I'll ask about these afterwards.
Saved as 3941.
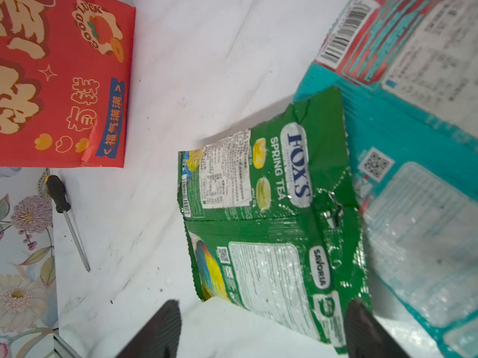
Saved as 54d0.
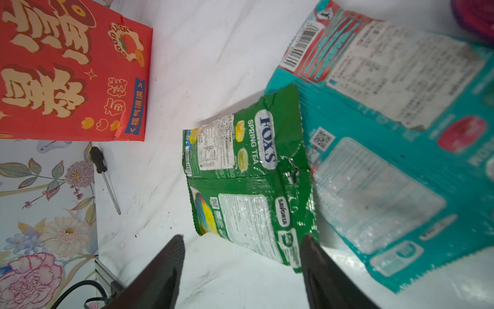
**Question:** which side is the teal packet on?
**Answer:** right

